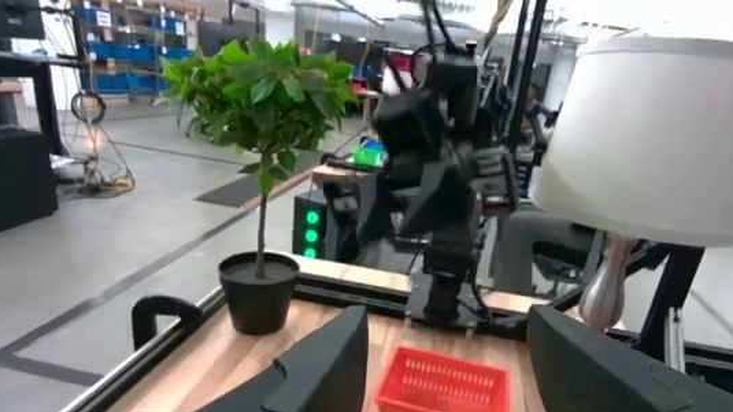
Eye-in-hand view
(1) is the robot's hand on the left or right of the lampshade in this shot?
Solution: left
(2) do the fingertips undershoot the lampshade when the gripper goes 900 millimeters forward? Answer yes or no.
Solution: no
